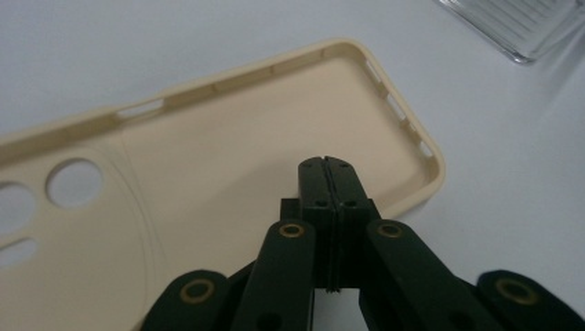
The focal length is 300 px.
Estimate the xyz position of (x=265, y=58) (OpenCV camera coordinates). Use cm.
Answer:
(-1.3, -5.0, 13.9)

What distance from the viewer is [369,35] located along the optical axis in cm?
15.5

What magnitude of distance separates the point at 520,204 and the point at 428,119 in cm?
5.4

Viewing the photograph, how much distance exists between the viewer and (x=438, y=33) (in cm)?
16.3

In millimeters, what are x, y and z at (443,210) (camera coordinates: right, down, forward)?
(62, 18, 122)

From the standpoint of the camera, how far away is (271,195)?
109 mm

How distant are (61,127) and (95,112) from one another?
1.3cm

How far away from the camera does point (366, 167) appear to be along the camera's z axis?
0.121 m

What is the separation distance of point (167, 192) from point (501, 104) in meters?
0.162

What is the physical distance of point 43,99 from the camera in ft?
0.378

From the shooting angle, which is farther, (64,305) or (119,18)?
(119,18)

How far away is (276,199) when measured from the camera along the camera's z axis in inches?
4.28

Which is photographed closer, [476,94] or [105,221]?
[105,221]

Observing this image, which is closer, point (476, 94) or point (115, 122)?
point (115, 122)

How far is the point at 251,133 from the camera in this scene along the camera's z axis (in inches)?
4.59

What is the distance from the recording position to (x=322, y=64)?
5.63 inches

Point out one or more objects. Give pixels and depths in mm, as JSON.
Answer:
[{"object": "cream silicone phone case", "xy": [228, 138], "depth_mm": 122}]

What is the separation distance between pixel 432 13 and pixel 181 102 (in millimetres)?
147
